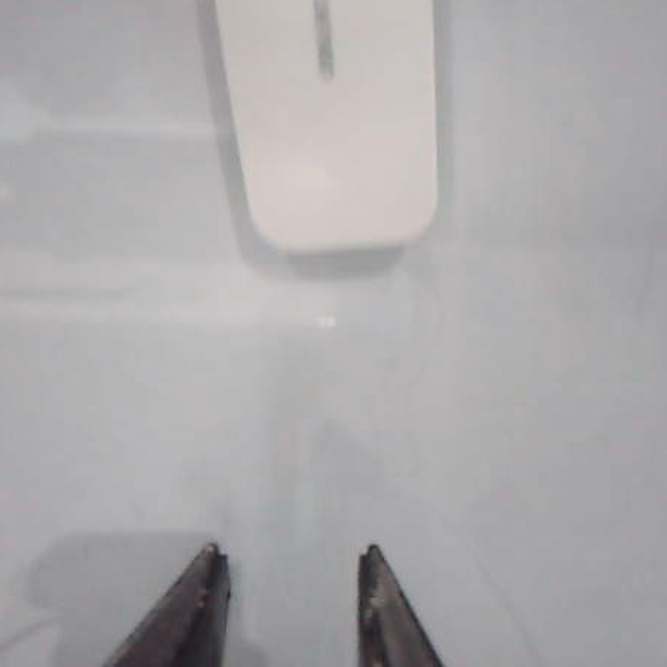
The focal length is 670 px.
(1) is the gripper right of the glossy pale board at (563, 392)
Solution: no
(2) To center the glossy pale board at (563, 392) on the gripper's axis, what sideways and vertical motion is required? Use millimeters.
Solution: 83 to the right, 76 down
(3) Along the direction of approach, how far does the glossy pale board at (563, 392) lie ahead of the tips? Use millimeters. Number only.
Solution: 138
